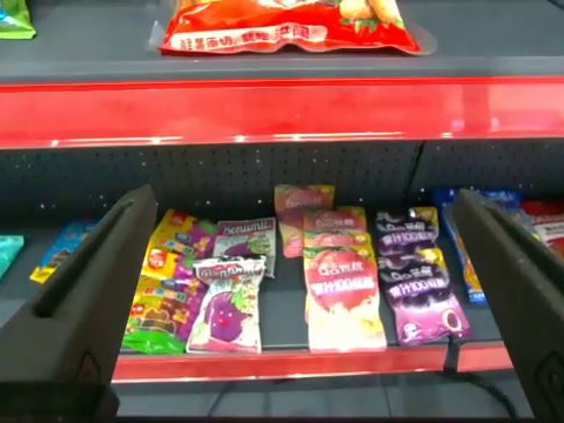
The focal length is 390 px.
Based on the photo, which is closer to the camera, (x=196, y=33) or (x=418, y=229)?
(x=196, y=33)

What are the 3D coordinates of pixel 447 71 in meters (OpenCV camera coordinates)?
(0.106, -0.090, 0.254)

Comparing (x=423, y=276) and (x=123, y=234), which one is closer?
(x=123, y=234)

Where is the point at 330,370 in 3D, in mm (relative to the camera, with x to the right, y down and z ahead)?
(69, 229, 555)

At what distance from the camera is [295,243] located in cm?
65.8

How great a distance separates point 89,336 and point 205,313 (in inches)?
19.63

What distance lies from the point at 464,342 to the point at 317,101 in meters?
0.466

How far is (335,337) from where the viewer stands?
0.553 meters

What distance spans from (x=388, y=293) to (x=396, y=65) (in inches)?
16.48

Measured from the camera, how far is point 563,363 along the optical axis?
7.9cm

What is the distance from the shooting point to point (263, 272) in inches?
23.29

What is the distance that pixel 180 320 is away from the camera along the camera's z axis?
0.557 m

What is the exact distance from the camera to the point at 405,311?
0.574m

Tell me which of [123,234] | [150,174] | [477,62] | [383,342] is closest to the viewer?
[123,234]

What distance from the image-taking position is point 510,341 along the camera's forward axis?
0.097 meters

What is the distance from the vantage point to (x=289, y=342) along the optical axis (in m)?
0.554

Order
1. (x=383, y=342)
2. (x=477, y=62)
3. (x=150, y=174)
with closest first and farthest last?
(x=477, y=62) < (x=383, y=342) < (x=150, y=174)

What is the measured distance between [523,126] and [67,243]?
0.652 meters

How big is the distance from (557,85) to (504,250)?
0.219 metres

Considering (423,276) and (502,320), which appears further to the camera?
(423,276)

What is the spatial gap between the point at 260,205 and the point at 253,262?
15.2cm

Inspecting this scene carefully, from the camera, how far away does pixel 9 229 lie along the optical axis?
0.698m

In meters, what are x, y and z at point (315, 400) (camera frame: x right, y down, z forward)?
(0.073, 0.419, 0.856)
